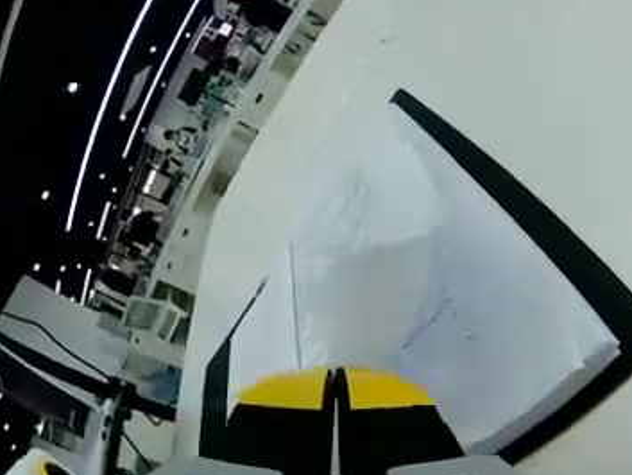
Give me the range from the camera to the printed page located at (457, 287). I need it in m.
0.17
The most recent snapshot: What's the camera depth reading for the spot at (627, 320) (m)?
0.10
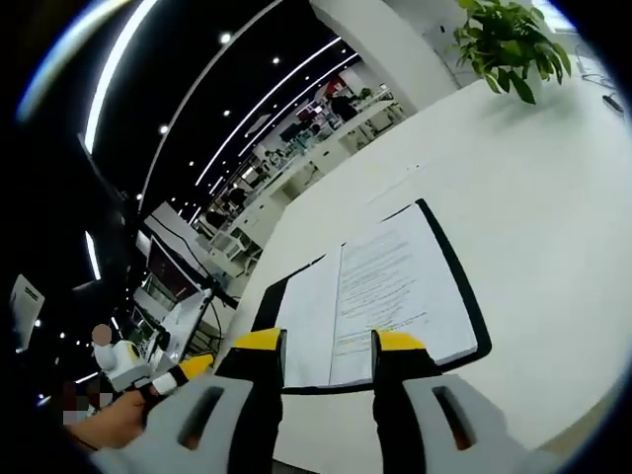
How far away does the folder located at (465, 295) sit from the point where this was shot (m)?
0.20
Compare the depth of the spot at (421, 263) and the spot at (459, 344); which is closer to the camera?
spot at (459, 344)
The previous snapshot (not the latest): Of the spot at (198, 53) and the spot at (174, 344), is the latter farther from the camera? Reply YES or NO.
NO
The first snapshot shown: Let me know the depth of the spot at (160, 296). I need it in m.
3.20
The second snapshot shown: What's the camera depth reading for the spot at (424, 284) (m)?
0.24
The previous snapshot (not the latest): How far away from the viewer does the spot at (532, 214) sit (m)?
0.16
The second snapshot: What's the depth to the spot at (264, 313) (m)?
0.51
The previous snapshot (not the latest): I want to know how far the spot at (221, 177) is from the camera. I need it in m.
3.28
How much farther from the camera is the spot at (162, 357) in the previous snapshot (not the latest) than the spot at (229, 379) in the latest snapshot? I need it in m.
3.29
